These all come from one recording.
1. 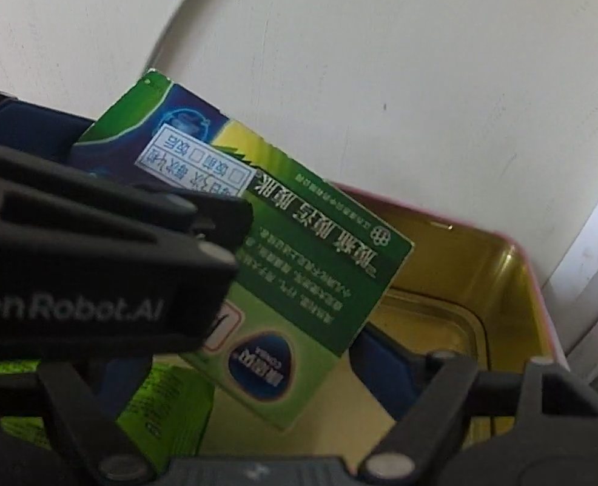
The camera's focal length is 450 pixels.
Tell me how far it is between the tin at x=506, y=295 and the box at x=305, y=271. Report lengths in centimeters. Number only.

14.5

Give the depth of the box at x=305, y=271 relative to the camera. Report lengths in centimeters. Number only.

11.4

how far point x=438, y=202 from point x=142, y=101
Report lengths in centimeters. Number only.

23.0

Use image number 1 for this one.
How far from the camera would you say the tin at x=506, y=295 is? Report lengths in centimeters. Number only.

21.3

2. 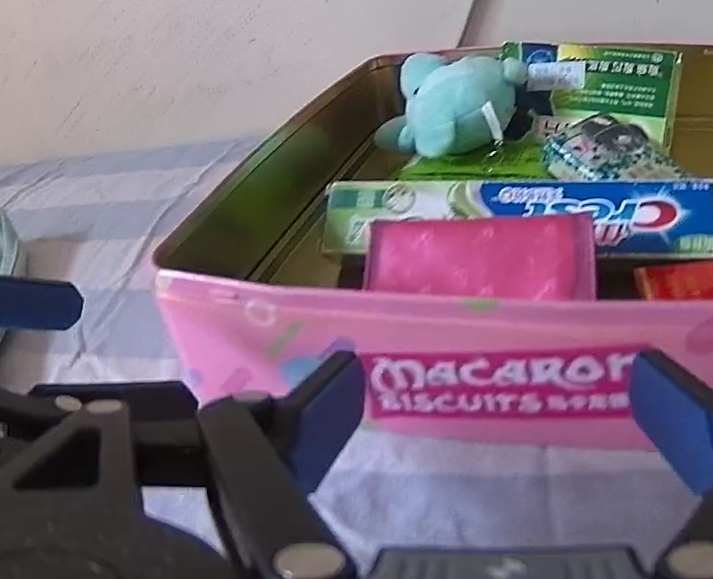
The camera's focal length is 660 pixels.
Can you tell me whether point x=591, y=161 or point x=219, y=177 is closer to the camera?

point x=591, y=161

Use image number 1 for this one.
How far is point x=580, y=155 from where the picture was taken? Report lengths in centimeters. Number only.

27.8

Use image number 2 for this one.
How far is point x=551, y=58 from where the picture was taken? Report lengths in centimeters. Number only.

40.7

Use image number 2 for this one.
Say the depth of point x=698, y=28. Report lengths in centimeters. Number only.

46.2

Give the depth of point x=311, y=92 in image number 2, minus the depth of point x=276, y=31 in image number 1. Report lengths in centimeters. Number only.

33.8

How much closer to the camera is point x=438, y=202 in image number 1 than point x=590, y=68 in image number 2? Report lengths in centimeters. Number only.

8.3

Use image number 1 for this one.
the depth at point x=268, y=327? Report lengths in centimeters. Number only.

11.2

